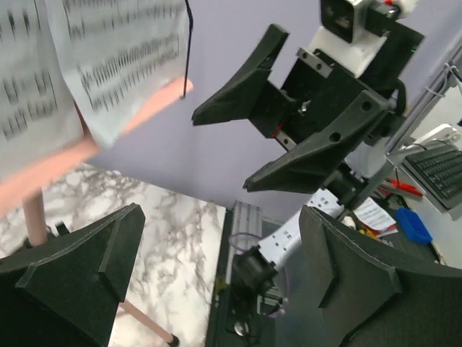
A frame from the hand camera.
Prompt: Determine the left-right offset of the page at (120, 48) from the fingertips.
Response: Around 10.0 centimeters left.

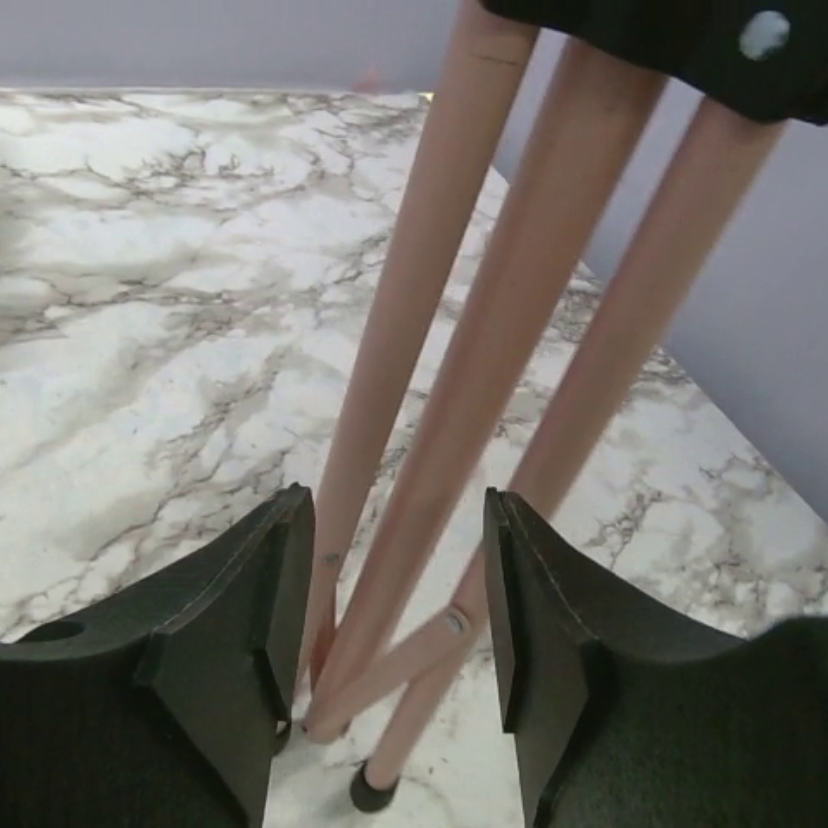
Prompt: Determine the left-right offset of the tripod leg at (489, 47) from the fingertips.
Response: Around 1.7 centimeters right.

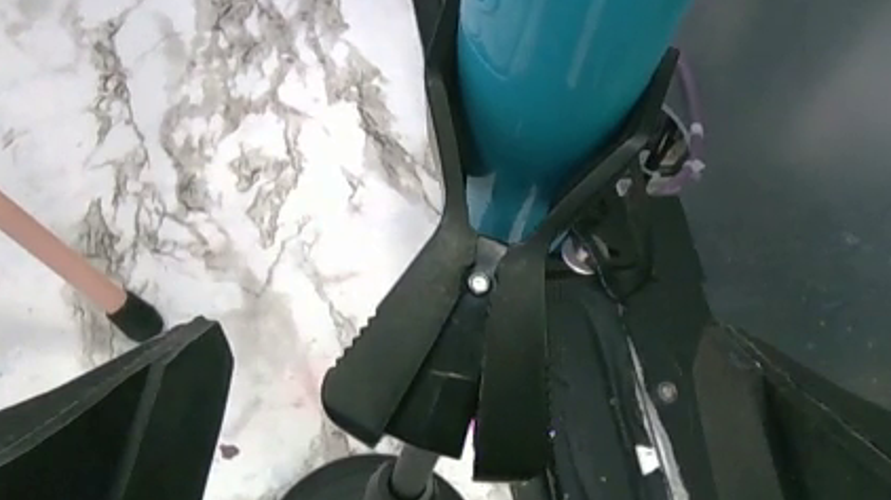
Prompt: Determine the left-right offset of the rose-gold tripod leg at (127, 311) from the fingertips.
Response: Around 18.0 centimeters left.

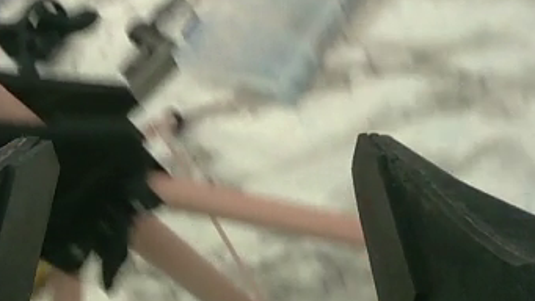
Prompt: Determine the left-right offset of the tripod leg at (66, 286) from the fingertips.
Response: Around 5.8 centimeters left.

